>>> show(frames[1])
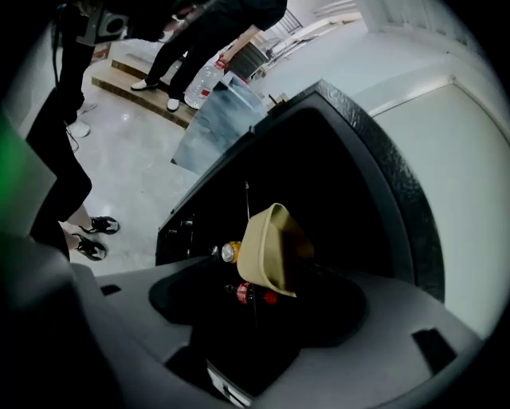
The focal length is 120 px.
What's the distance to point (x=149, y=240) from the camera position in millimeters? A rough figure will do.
612 millimeters
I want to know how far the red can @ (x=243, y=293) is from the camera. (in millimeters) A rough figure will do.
230 millimeters
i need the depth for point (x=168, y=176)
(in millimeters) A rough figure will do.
849 millimeters
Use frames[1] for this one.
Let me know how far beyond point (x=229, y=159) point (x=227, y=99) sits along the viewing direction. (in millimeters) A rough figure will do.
362 millimeters
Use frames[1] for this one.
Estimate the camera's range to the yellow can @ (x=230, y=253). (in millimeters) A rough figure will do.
306 millimeters
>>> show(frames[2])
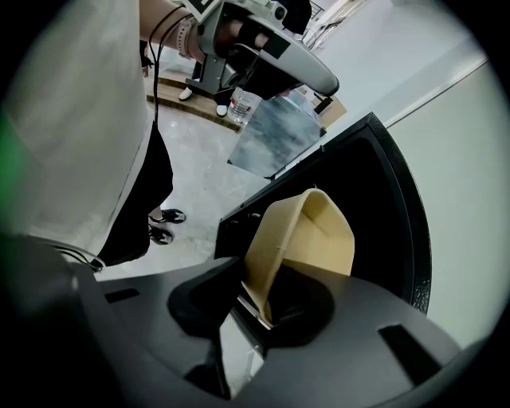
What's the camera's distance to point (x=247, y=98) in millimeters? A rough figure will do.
969 millimeters
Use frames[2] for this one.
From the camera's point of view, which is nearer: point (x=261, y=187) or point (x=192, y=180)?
Point (x=192, y=180)
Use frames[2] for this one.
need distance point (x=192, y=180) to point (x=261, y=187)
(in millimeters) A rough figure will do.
677 millimeters
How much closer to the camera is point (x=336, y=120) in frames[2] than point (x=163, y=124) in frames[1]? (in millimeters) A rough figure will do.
213 millimeters
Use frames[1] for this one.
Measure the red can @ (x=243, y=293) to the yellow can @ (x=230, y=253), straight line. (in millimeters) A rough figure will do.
109 millimeters
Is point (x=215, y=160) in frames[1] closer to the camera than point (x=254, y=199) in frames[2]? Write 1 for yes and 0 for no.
0
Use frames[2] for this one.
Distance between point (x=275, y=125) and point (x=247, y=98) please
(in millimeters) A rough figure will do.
590 millimeters
